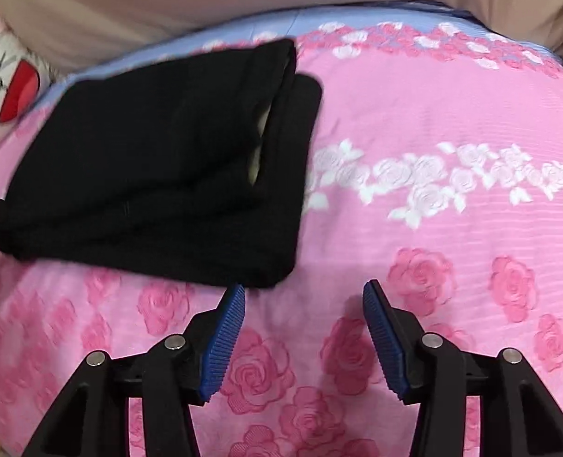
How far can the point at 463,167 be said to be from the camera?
15.9 centimetres

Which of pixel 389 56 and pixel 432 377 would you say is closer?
pixel 432 377

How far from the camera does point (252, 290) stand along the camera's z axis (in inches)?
5.50

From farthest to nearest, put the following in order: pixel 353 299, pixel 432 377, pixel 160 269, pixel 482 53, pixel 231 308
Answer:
pixel 482 53 > pixel 160 269 > pixel 353 299 > pixel 231 308 > pixel 432 377

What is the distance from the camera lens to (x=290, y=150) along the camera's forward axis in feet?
0.58

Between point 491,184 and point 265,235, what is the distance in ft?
0.48

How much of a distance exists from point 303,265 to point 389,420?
3.39 inches

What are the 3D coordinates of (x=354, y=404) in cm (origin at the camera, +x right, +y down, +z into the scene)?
(2.9, 7.5, 10.0)

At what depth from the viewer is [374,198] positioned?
15.8cm

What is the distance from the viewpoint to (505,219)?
0.13 m

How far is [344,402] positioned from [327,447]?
0.02 meters

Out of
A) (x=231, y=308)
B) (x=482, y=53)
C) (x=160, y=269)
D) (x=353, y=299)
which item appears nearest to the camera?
(x=231, y=308)

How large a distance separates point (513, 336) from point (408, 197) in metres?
0.10

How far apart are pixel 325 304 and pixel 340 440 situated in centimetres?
6.4

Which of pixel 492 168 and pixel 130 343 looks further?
pixel 492 168

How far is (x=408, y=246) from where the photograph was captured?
137mm

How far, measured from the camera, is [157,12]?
0.36 meters

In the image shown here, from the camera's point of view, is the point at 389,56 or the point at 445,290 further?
the point at 389,56

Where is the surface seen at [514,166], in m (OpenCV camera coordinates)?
(0.168, -0.043, 0.152)

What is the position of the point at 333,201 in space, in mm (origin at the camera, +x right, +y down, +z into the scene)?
(30, -16, 162)

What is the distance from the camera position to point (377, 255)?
0.14 m

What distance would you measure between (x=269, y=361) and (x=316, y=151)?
13.6 centimetres

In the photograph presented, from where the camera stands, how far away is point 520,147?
0.16 m
